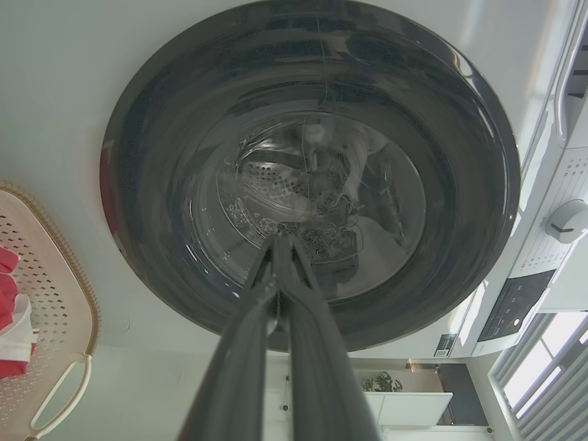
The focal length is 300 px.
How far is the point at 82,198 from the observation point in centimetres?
38.5

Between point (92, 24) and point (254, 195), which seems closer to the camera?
point (92, 24)

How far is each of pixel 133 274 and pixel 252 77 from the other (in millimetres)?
352

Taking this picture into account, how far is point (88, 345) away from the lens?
1.390 ft

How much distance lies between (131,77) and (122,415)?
2.908 feet

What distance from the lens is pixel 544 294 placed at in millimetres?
487

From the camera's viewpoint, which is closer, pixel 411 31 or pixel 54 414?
pixel 411 31

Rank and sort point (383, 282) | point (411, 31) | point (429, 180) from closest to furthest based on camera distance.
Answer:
point (411, 31), point (429, 180), point (383, 282)

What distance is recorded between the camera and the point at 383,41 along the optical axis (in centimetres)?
26.6

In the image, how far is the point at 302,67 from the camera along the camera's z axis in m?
0.292

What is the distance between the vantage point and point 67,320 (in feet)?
1.400

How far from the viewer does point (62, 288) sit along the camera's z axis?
0.410m

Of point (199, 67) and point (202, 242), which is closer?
point (199, 67)

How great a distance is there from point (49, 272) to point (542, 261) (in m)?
0.719

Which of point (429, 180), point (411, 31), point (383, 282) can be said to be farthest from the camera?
point (383, 282)

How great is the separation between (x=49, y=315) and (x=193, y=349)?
25.4 cm

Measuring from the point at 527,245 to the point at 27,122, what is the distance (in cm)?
67.2

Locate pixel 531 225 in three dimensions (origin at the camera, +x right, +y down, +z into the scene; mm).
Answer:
(317, 7, 402)

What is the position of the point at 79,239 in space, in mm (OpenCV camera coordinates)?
(-325, 29, 424)

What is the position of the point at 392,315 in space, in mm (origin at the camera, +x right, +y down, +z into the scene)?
(150, 144, 452)

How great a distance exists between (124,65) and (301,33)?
7.31 inches

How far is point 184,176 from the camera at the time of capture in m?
0.360

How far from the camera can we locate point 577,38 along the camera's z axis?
0.924ft
